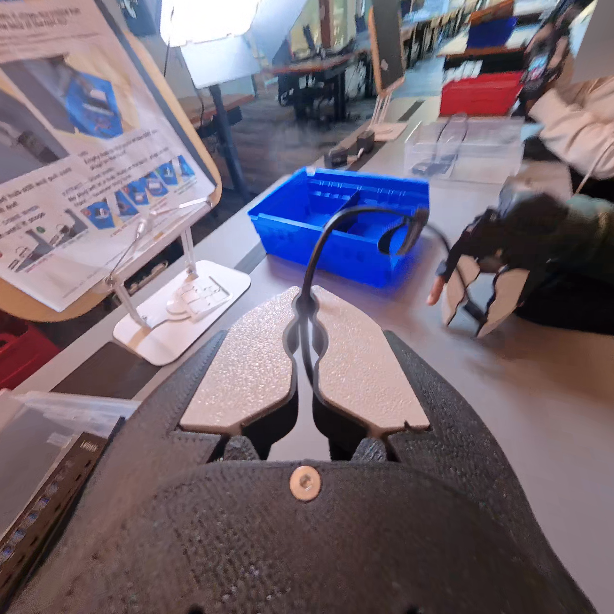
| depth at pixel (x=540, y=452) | 269 mm |
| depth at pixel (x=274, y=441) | 75 mm |
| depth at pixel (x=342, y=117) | 3740 mm |
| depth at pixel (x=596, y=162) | 690 mm |
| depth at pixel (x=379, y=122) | 1178 mm |
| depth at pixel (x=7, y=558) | 243 mm |
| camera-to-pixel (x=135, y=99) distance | 334 mm |
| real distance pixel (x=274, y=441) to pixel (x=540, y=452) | 339 mm |
